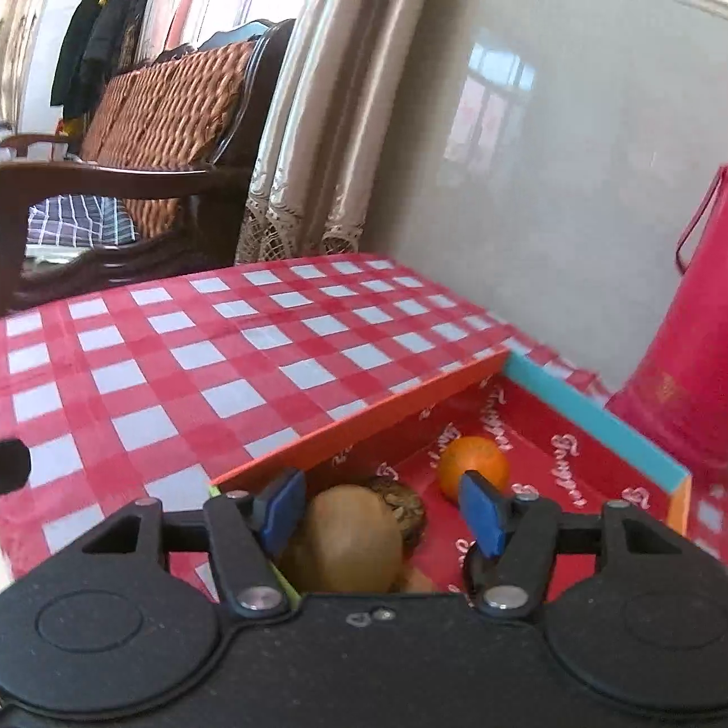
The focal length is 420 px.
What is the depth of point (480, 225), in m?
0.546
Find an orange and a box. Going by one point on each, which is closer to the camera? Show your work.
Orange: pixel (468, 453), depth ≈ 22.4 cm
Box: pixel (564, 448), depth ≈ 28.4 cm
Depths: 22.4 < 28.4
Closer: orange
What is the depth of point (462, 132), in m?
0.521
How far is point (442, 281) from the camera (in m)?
0.609
